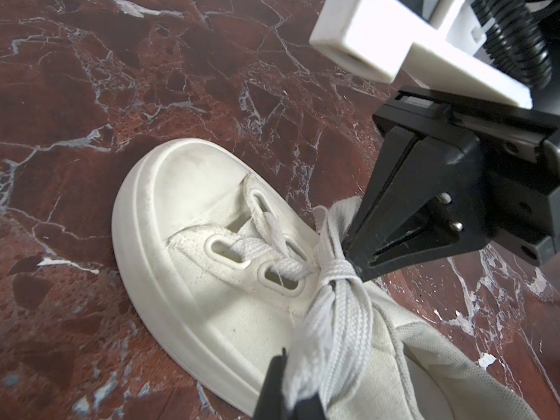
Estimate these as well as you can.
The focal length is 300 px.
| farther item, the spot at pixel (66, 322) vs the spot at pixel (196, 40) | The spot at pixel (196, 40) |
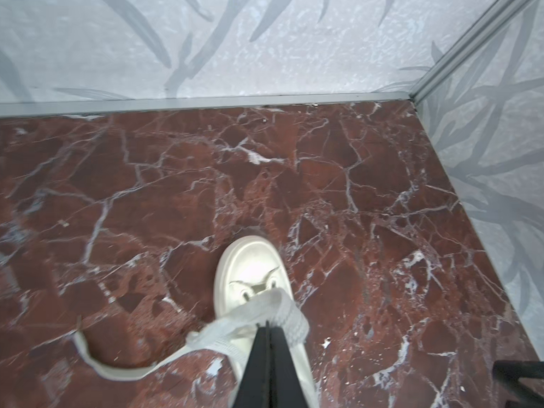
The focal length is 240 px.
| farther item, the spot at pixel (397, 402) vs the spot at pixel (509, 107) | The spot at pixel (509, 107) |
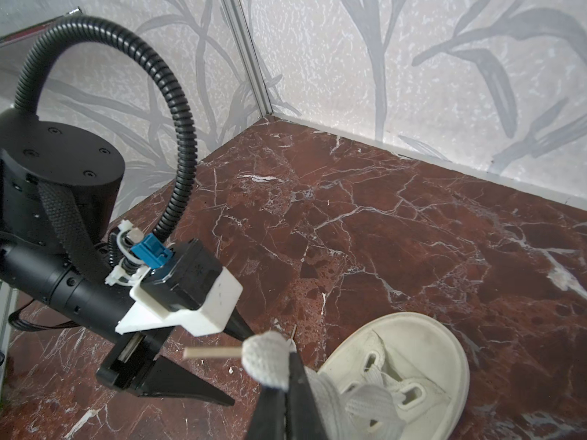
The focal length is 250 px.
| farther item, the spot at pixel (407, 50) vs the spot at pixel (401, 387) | The spot at pixel (407, 50) |
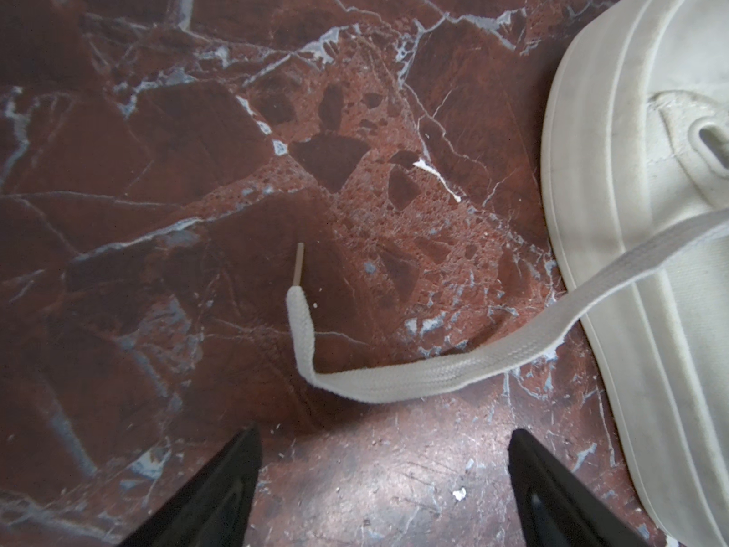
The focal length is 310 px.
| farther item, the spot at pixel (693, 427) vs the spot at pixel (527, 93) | The spot at pixel (527, 93) |
